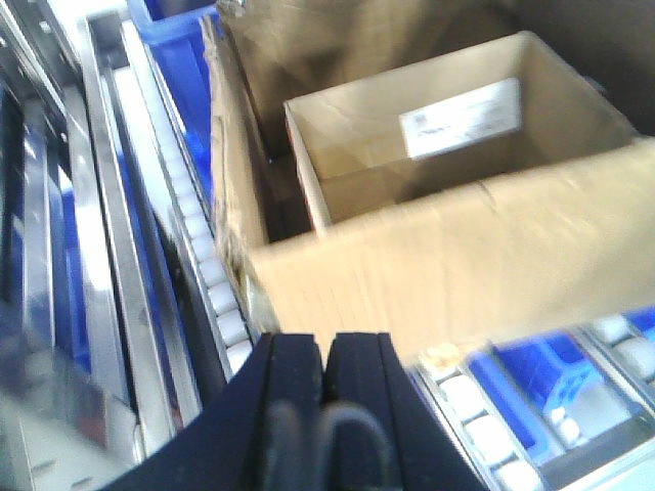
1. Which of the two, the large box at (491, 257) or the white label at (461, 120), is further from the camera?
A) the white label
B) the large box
A)
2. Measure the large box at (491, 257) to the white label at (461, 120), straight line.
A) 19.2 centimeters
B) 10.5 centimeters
A)
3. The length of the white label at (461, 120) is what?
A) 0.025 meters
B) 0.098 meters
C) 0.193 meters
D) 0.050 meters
B)
